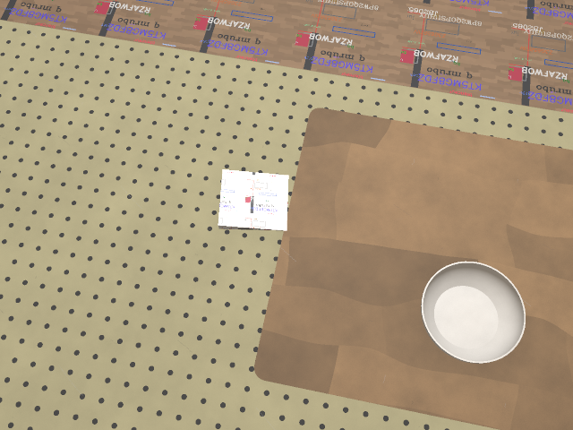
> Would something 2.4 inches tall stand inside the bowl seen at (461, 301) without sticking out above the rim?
nope
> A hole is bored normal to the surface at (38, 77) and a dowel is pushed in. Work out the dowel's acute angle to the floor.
90°
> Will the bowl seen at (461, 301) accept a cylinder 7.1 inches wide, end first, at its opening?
nope
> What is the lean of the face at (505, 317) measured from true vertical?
50°
